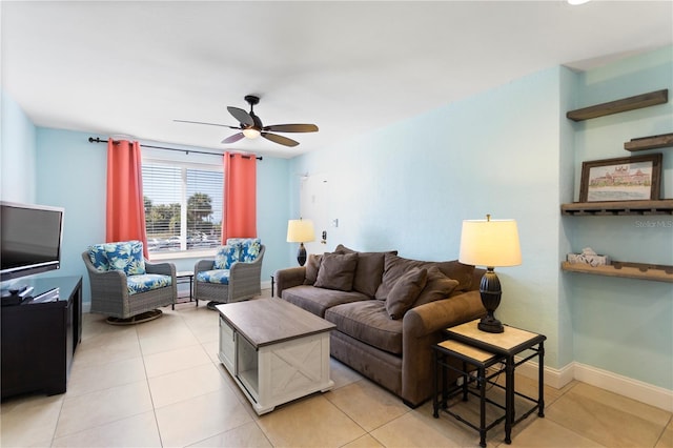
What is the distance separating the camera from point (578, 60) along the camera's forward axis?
2.37 meters

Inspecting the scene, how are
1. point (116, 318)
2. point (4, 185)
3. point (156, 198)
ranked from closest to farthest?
point (4, 185) < point (116, 318) < point (156, 198)

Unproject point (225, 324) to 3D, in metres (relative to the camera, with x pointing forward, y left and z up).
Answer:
(2.76, 0.96, -0.87)

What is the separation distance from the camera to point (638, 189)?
7.43ft

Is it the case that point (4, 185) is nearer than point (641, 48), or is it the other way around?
point (641, 48)

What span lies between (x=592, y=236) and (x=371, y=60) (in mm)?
2199

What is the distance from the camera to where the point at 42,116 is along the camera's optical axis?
12.1 ft

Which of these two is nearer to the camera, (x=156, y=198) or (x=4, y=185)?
(x=4, y=185)

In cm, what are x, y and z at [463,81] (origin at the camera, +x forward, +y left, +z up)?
(273, -109, 122)

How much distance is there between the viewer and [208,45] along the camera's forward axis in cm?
218

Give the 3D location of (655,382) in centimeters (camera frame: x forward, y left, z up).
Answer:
(223, -224, -111)

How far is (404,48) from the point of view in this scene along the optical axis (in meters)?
2.22

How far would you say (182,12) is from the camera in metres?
1.83

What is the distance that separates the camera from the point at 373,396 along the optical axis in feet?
7.63

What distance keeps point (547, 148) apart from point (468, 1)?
1.37 m

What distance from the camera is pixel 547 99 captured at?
8.21 ft

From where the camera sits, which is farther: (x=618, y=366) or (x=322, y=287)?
(x=322, y=287)

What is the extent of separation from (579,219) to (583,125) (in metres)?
0.75

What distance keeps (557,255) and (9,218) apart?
13.5 feet

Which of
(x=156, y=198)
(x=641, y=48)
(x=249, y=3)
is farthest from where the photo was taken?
(x=156, y=198)

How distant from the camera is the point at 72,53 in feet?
7.47

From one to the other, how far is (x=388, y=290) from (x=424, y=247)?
0.70m

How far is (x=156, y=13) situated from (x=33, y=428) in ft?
8.52
